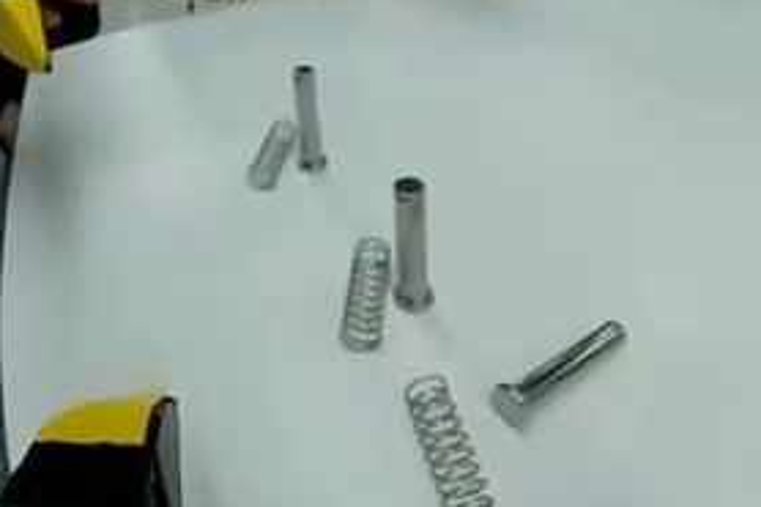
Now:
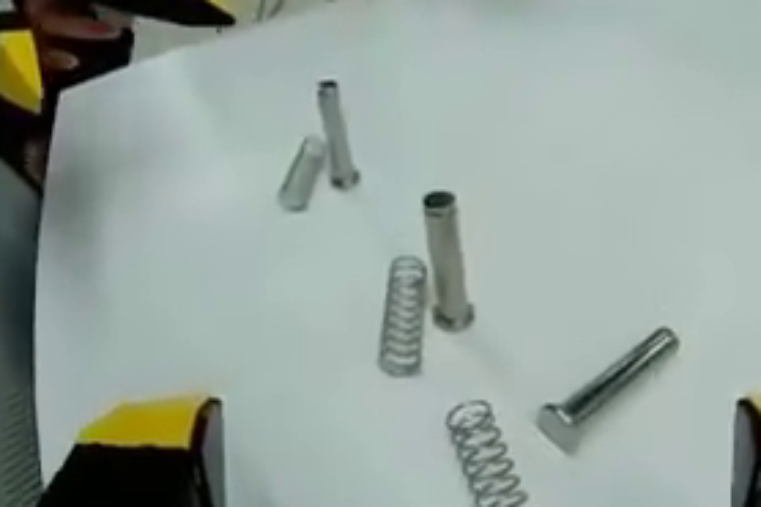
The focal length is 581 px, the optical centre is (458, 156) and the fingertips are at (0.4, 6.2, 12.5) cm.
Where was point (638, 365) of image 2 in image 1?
[587, 354]
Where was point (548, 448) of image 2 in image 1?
[500, 425]
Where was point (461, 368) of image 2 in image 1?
[419, 346]
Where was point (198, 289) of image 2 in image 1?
[166, 261]
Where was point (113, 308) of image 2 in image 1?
[83, 276]
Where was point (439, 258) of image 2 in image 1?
[404, 242]
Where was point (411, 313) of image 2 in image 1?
[375, 292]
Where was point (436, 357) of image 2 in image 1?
[396, 335]
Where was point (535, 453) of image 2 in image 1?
[487, 428]
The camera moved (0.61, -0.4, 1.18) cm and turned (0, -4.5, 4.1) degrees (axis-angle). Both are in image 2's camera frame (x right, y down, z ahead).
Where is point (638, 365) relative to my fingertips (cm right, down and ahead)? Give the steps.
In image 1: (587, 354)
Lens distortion: too large to triangulate
Estimated depth: about 18.8 cm
Right of the camera: about 6.3 cm
Down from the camera: about 7.3 cm
From the fingertips = (right, down, depth) - fingertips = (6.3, 7.3, 18.8) - (0.4, 6.2, 12.5) = (5.9, 1.1, 6.3) cm
Would closing now pinch that exact spot? no
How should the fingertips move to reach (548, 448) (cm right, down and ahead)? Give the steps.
In image 1: (500, 425)
Lens distortion: too large to triangulate
Estimated depth: about 17.0 cm
Right of the camera: about 2.9 cm
Down from the camera: about 9.5 cm
From the fingertips = (right, down, depth) - fingertips = (2.9, 9.5, 17.0) - (0.4, 6.2, 12.5) = (2.5, 3.3, 4.5) cm
Would closing now pinch that exact spot? no
